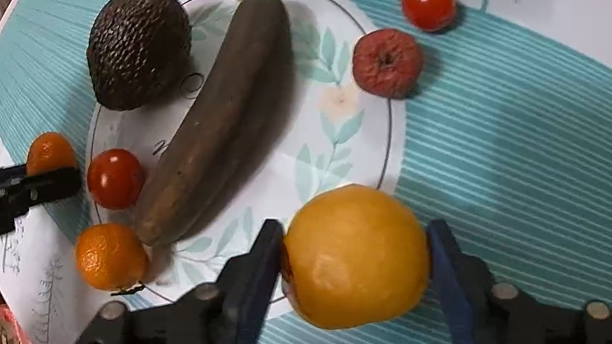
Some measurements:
Give me the depth of the small tangerine @ (110, 255). Roughly is fine. Tell me briefly. Answer: 12 cm from the camera.
Between the larger yellow-orange fruit @ (357, 258) and the dark avocado @ (137, 44), what's closest to the camera? Tell me briefly. Answer: Pretty sure it's the larger yellow-orange fruit.
What's the depth of the blackened banana @ (222, 123) in this frame? Roughly is fine. Tell me briefly. Answer: It's about 13 cm away.
Using depth, how far is the small tangerine @ (110, 255) from the shrivelled red fruit @ (387, 62)? Roughly is fine. Tell me briefly. Answer: Roughly 15 cm.
Edge to edge, how wide is the shrivelled red fruit @ (387, 62)? Roughly is fine. Tell me briefly. Answer: Best guess: 3 cm.
